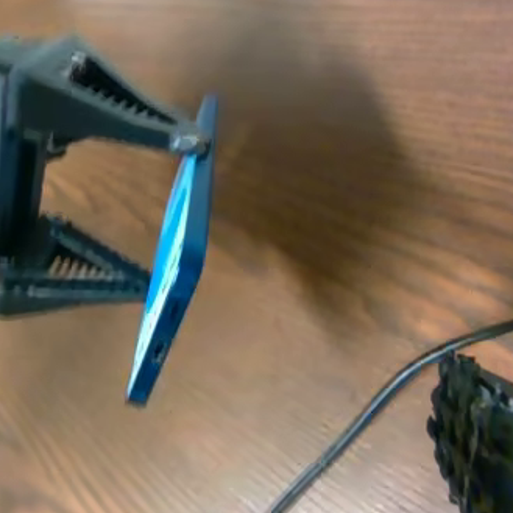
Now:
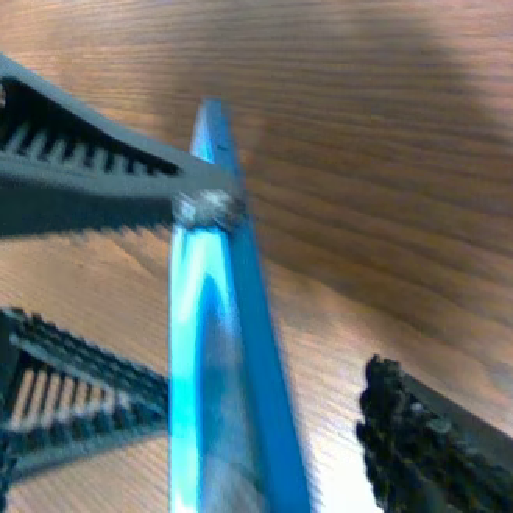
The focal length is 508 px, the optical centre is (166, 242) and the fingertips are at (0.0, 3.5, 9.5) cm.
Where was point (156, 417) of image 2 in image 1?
[140, 288]
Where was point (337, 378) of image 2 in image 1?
[268, 306]
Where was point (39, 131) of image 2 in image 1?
[101, 89]
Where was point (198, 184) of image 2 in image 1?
[185, 131]
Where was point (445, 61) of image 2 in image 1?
[375, 101]
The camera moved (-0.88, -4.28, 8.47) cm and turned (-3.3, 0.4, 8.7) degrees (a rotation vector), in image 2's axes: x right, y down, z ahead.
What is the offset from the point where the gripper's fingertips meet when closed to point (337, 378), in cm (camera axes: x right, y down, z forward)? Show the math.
Match in image 1: (268, 306)
Lens distortion: small
Without the rotation = (268, 306) rotated by (3.3, -0.4, -8.7) degrees = (270, 261)
Parallax in y = 261 - 378 = -117 px
Pixels from centre = 261 - 242 = 19 px
Depth = (focal length * move down - pixels from centre * move ahead) / parallax = (508 * (-4.28) - 19 * 8.47) / (-117) = (-2174.24 - 160.93) / (-117) = -2335.17 / (-117) = 20.0 cm
Right of the camera = (x - centre x) * depth / focal length = (337 - 166) * 20.0 / 508 = 6.7 cm
Down from the camera = (y - centre y) * depth / focal length = (378 - 242) * 20.0 / 508 = 5.4 cm
Offset = (right, down, depth) - fingertips = (6.7, 5.4, 20.0) - (0.0, 3.5, 9.5) = (6.7, 1.9, 10.5) cm
Between the fingers? no
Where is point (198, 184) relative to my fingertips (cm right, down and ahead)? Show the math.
Match in image 1: (185, 131)
Lens distortion: small
Without the rotation = (185, 131) rotated by (3.3, -0.4, -8.7) degrees = (162, 99)
Parallax in y = 99 - 184 = -85 px
Pixels from centre = 99 - 242 = -143 px
Depth = (focal length * move down - pixels from centre * move ahead) / parallax = (508 * (-4.28) - (-143) * 8.47) / (-85) = (-2174.24 - (-1211.21)) / (-85) = -963.03 / (-85) = 11.3 cm
Right of the camera = (x - centre x) * depth / focal length = (198 - 166) * 11.3 / 508 = 0.7 cm
Down from the camera = (y - centre y) * depth / focal length = (184 - 242) * 11.3 / 508 = -1.3 cm
Offset = (right, down, depth) - fingertips = (0.7, -1.3, 11.3) - (0.0, 3.5, 9.5) = (0.7, -4.8, 1.8) cm
Between the fingers? no
